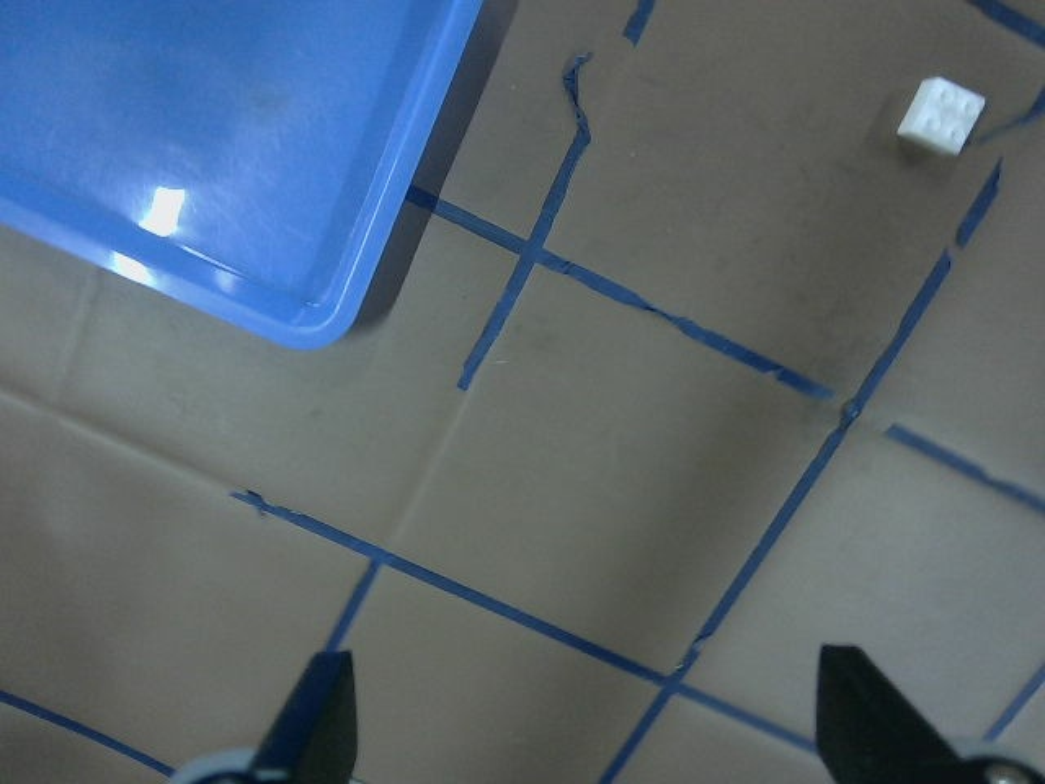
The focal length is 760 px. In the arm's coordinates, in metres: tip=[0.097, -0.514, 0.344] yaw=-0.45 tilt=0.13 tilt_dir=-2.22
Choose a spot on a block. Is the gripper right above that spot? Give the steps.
Block: pixel (944, 110)
Where the gripper would land: (558, 362)
Gap right in the image ≈ 0.222 m
Gap up in the image ≈ 0.149 m
Image right, in the arm's axes = (cos(yaw), sin(yaw)) = (cos(-0.45), sin(-0.45)) = (0.900, -0.435)
Image up, in the arm's axes = (-sin(yaw), cos(yaw)) = (0.435, 0.900)
Move = gap right × image right + gap up × image up = 0.222 × (0.900, -0.435) + 0.149 × (0.435, 0.900) = (0.265, 0.038) m
Target = tip + move = (0.097, -0.514) + (0.265, 0.038) = (0.362, -0.476) m
Distance to move = √(0.265² + 0.038²) = 0.268 m
Lined up (within 0.02 m)? 0.268 ≥ 0.02, so no
